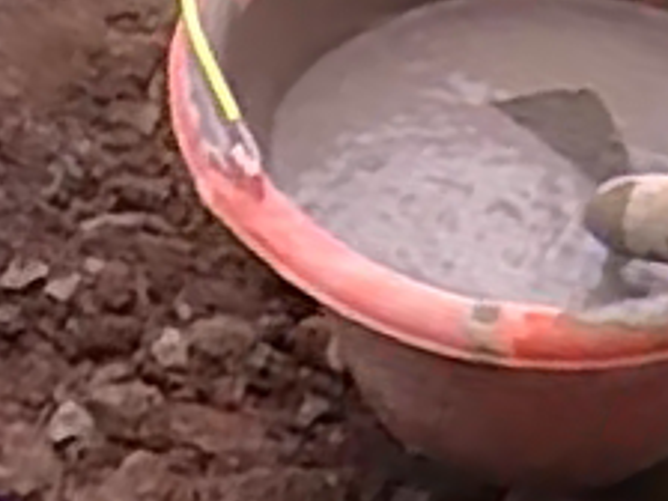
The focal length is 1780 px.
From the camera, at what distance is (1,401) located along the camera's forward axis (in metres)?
0.791

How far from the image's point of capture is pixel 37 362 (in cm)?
80.7

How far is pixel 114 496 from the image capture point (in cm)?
74.9

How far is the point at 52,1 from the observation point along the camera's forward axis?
0.953 m

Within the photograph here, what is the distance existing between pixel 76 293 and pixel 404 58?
0.187 m

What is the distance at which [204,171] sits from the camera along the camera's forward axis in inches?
25.85

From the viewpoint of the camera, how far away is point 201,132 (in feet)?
2.126

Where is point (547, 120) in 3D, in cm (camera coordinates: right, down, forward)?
(8.7, -5.3, 72.9)

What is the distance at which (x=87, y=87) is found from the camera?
907 mm

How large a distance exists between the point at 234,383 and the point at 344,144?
0.465ft

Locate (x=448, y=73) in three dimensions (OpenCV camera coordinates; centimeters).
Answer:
(4.9, -7.6, 76.4)

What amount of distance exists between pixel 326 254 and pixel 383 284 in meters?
0.025

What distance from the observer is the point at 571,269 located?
2.277ft

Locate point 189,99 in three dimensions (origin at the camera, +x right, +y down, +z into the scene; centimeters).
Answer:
(-5.3, -5.5, 65.8)

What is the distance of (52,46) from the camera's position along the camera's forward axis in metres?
0.932

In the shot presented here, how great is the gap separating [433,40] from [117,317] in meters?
0.193
